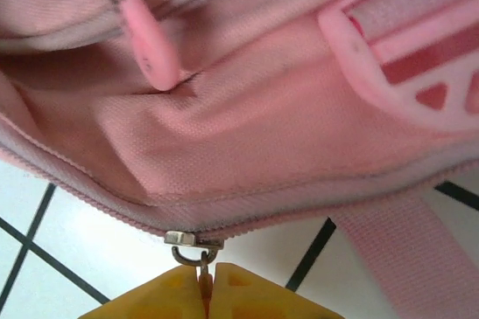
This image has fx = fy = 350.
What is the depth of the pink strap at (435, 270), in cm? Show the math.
True size ≈ 2.6 cm
Edges: (390, 301), (464, 251)
Size in pixels = √((464 - 390)² + (301 - 251)²) = 89 px
Distance from the camera = focal length · true size / size in pixels = 350 · 2.6 / 89 = 10.2 cm
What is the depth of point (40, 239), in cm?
14.6
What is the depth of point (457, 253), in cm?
10.1
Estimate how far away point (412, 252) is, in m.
0.10
